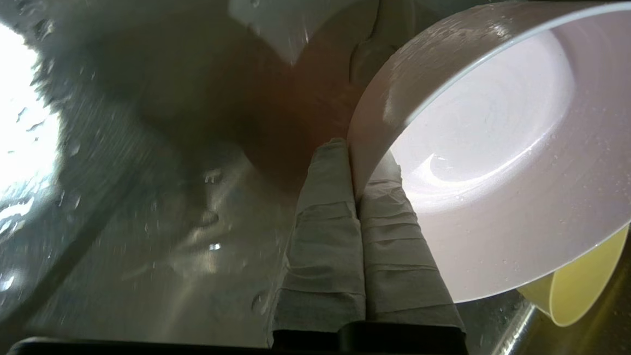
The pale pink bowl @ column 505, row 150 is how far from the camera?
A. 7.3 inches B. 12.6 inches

A

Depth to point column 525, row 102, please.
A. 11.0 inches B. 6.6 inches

B

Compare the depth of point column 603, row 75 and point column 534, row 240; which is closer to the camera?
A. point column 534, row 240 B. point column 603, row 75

B

